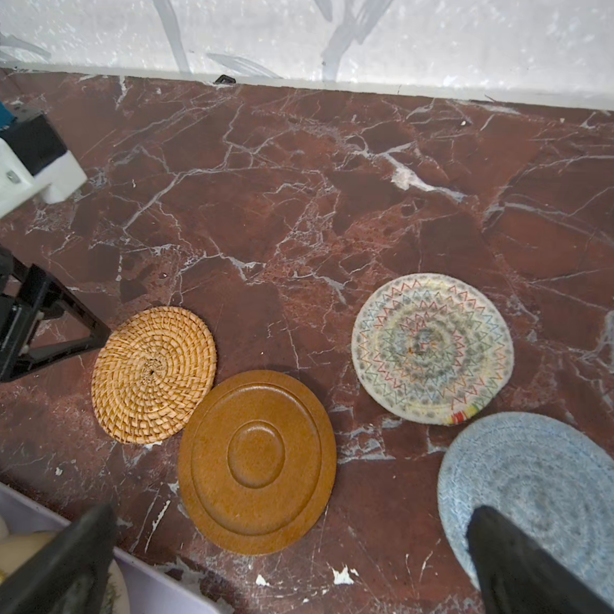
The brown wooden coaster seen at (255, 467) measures 10.8 cm across.
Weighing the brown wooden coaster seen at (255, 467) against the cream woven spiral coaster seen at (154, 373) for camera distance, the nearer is the brown wooden coaster.
